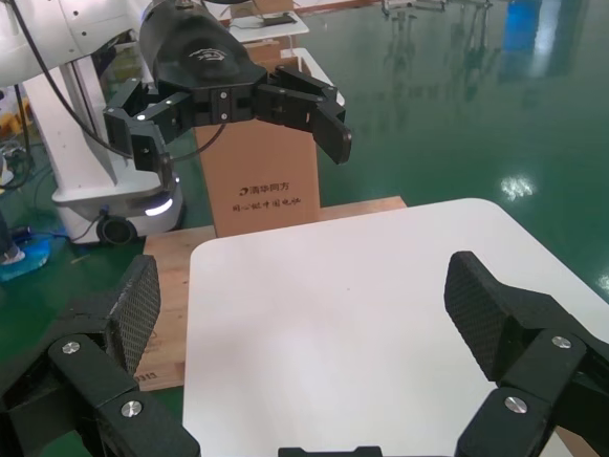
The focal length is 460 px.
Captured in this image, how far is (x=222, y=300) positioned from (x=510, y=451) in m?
0.610

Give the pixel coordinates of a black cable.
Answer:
(41, 64)

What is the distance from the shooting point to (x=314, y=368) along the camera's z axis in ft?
1.825

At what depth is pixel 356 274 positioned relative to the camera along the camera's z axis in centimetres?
70.9

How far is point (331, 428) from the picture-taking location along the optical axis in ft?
1.600

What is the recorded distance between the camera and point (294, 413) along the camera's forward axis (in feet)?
1.651

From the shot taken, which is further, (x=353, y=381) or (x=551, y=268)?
(x=551, y=268)

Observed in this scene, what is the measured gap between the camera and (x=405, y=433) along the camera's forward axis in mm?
485

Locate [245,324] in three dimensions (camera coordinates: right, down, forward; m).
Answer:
(-0.081, 0.131, 0.617)

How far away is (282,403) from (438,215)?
0.492 metres

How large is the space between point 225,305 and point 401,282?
264 millimetres

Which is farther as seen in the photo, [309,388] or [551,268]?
[551,268]

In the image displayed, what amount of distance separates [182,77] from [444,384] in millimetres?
440

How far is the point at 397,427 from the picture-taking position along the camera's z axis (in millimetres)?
491

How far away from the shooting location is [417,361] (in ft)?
1.862

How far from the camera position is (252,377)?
54.3 cm

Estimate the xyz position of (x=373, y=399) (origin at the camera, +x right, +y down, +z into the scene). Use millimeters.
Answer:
(78, 195, 519)
